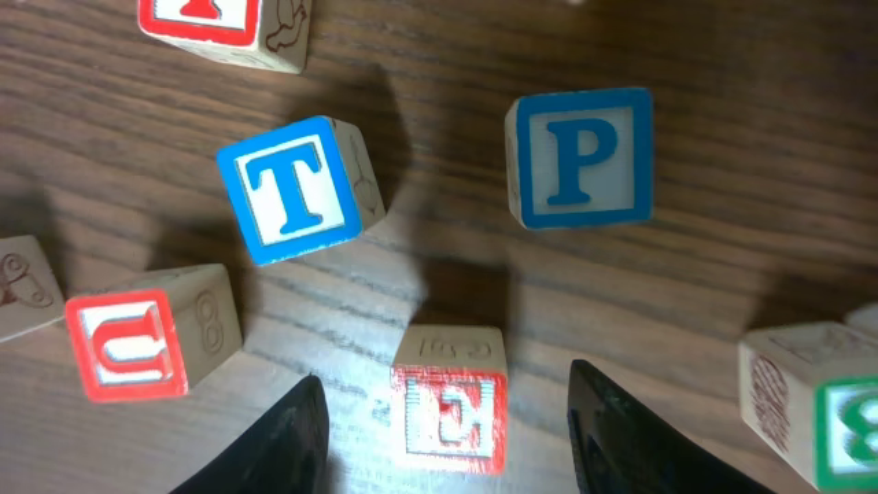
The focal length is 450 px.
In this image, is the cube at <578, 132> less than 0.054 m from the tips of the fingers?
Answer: no
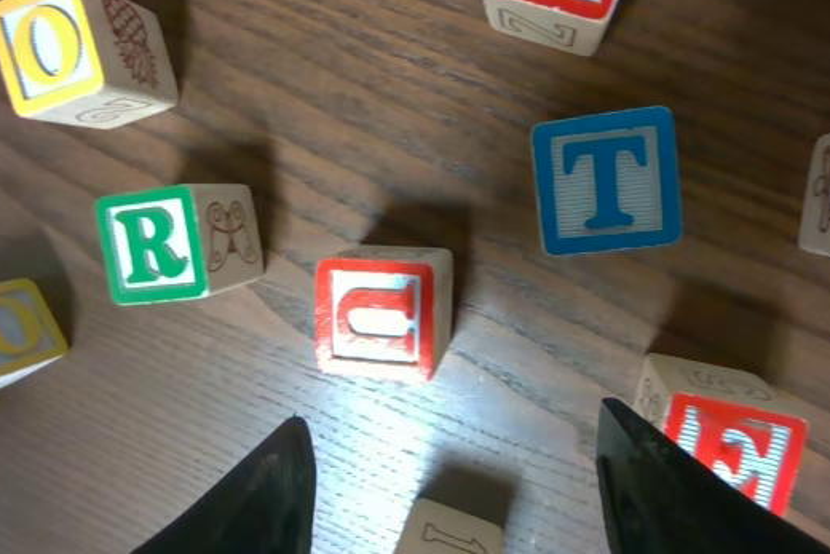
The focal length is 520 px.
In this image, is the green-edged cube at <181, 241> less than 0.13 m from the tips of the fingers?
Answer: yes
